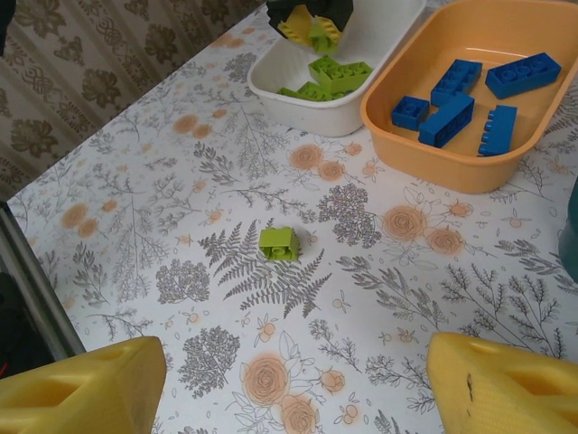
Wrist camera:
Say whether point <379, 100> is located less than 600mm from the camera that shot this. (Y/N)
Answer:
Y
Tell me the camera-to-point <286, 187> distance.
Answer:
412mm
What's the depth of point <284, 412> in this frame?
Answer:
283mm
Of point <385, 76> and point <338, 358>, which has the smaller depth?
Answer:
Point <338, 358>
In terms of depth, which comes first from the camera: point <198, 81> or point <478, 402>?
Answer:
Point <478, 402>
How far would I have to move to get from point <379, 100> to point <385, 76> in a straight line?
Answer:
25mm
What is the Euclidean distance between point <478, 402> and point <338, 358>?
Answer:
240mm
